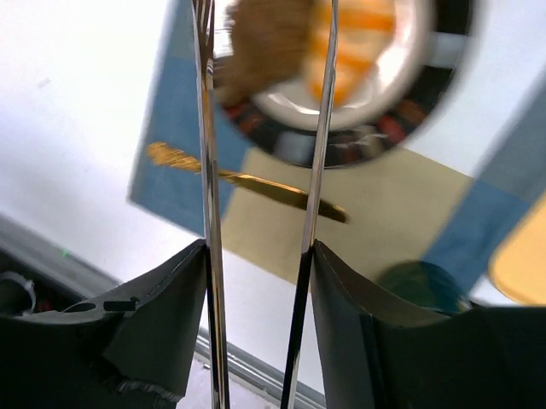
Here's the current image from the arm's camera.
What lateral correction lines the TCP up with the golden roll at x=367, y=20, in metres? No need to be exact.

0.08 m to the right

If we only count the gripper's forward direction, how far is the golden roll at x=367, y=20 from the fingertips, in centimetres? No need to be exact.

18 cm

